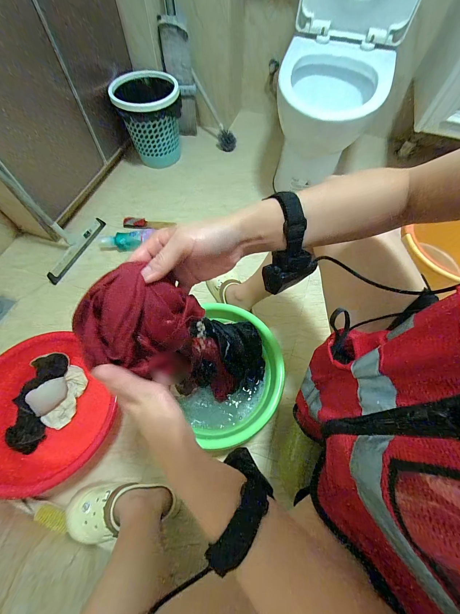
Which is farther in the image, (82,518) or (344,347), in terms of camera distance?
(82,518)

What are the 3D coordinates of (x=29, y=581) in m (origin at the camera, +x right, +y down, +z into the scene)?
(-0.339, 0.463, 0.421)

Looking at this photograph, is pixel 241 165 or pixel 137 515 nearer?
pixel 137 515

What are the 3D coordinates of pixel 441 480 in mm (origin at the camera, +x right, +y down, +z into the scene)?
(139, 114, 163)

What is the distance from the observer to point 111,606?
0.945 ft

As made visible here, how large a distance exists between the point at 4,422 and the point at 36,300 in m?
0.420

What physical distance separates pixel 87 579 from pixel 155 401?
0.519m

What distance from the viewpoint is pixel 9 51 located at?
746 millimetres

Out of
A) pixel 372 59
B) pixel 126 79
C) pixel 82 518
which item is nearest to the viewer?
pixel 82 518

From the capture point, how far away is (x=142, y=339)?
0.244 meters

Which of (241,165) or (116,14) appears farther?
(241,165)

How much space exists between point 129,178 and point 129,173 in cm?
1.9

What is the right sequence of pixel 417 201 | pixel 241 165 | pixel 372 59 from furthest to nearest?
pixel 241 165 → pixel 372 59 → pixel 417 201

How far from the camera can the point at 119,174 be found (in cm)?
109.8

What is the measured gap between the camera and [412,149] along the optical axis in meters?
1.122

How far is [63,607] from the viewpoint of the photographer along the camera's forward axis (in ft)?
1.306

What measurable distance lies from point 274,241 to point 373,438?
0.227m

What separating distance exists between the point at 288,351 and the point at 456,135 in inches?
36.44

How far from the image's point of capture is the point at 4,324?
0.838 m

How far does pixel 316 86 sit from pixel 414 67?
384 millimetres

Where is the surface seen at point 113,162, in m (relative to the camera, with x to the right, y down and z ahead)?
(-0.500, -0.618, 1.071)

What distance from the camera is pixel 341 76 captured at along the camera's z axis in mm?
885

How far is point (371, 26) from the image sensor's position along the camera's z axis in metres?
0.789
